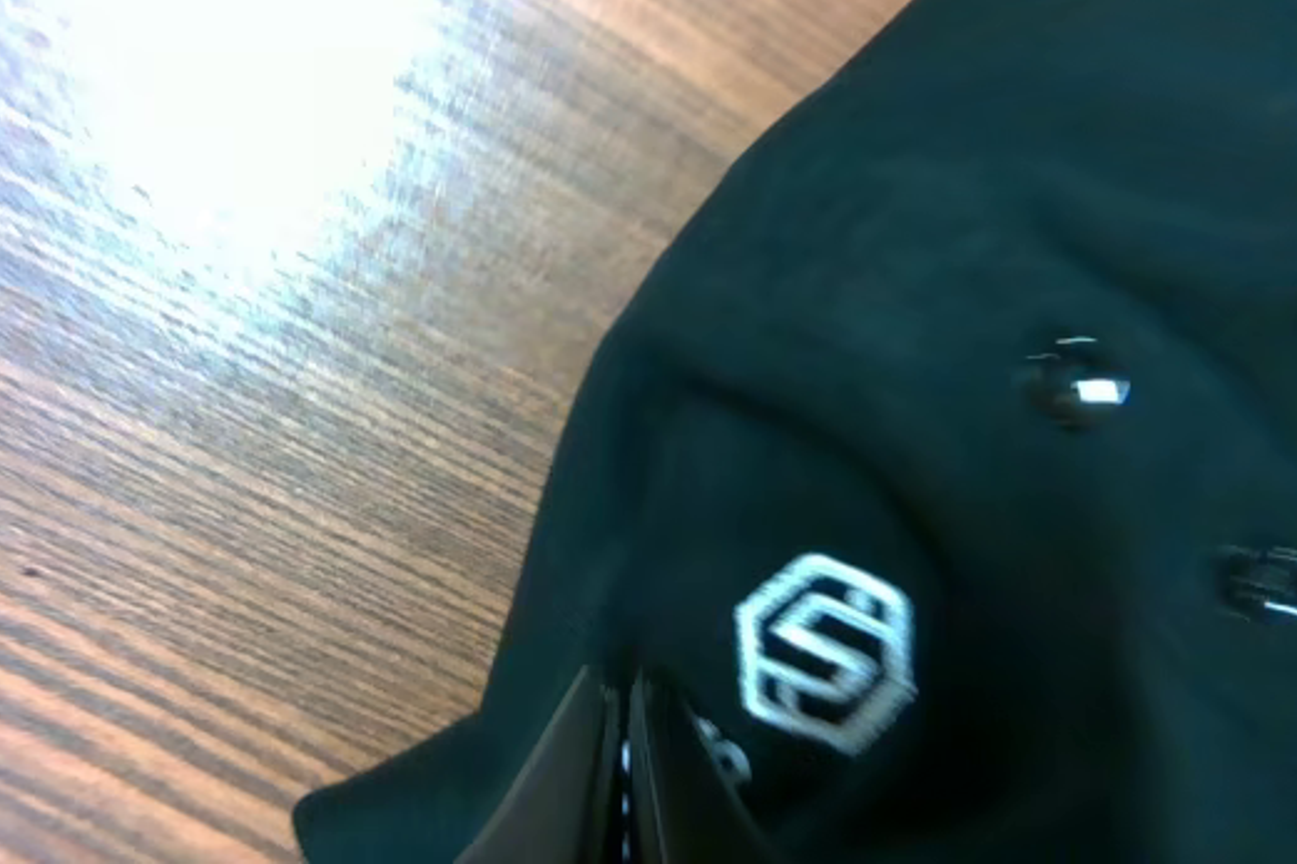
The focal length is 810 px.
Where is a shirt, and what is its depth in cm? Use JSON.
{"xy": [1031, 242], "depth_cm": 13.3}
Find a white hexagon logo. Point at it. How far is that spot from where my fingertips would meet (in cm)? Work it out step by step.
Where the fingertips would meet: at (625, 703), depth ≈ 9.5 cm
White hexagon logo: at (825, 646), depth ≈ 12.4 cm
Forward = object depth − fingertip depth = 12.4 − 9.5 = 2.9 cm
Right of the fingertips ≈ 3.0 cm
Down from the fingertips ≈ 0.1 cm
Total distance = √(forward² + right² + down²) = √(2.9² + 3.0² + 0.1²) = 4.2 cm
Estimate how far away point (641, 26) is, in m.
0.134
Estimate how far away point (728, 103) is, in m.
0.136
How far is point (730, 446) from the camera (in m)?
0.129
